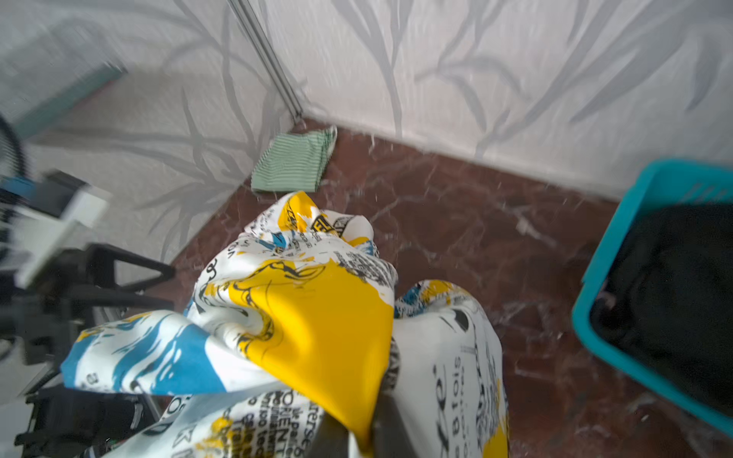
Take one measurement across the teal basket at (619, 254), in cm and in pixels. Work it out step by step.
True size ≈ 25.0 cm
Opposite edges: (652, 164), (652, 390)
Size in pixels = 390 − 164 = 226 px
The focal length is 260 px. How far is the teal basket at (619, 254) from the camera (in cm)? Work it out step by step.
Depth = focal length × true size ÷ size in pixels = 260 × 25.0 ÷ 226 = 28.8 cm
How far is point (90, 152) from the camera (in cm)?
53.9
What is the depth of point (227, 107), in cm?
70.9
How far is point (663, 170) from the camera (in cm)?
31.8
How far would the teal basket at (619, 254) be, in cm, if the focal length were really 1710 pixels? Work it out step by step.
Depth = focal length × true size ÷ size in pixels = 1710 × 25.0 ÷ 226 = 189.2 cm
